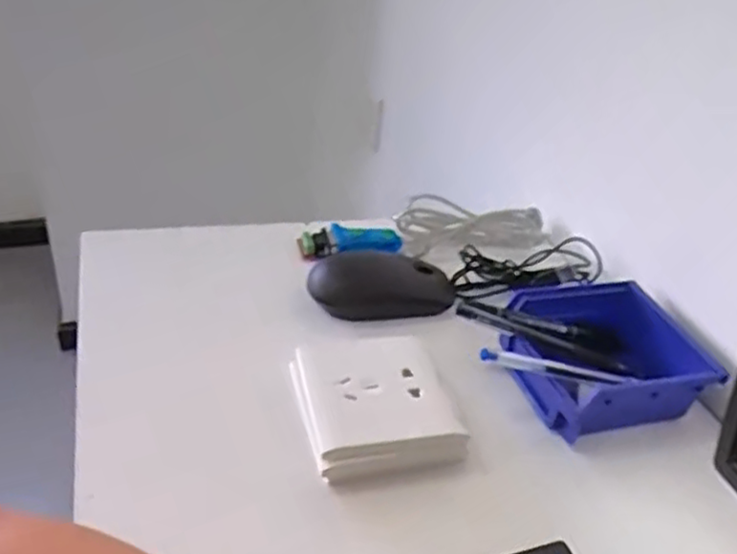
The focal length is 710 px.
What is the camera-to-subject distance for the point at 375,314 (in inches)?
20.26

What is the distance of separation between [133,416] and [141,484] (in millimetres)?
51

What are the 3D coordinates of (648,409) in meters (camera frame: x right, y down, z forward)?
(0.175, 0.083, 0.441)

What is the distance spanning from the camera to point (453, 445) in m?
0.397

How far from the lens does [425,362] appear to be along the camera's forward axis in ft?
1.446

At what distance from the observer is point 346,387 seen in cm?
41.3

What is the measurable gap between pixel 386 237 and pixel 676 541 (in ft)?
1.026

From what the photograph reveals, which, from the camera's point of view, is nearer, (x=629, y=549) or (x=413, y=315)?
(x=629, y=549)

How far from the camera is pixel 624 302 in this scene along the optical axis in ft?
1.675

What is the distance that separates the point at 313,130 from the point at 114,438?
25.3 centimetres

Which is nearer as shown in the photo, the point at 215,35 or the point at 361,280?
the point at 215,35

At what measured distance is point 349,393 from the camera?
409 millimetres

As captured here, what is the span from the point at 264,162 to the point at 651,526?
35.3 cm

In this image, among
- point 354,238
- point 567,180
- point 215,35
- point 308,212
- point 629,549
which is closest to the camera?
point 215,35

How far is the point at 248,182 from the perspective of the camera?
55.8cm

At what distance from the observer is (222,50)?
0.997 ft

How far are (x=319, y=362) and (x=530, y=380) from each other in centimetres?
13.0

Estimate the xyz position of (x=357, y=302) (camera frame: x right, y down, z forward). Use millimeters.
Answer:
(-8, 19, 512)

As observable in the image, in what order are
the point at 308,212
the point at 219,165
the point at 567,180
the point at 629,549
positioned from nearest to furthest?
the point at 629,549 < the point at 219,165 < the point at 308,212 < the point at 567,180

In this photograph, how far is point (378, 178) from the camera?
2.275 feet

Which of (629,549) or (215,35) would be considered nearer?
(215,35)

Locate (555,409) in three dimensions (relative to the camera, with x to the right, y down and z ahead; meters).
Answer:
(0.116, 0.083, 0.440)

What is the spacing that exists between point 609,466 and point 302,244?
0.287 meters
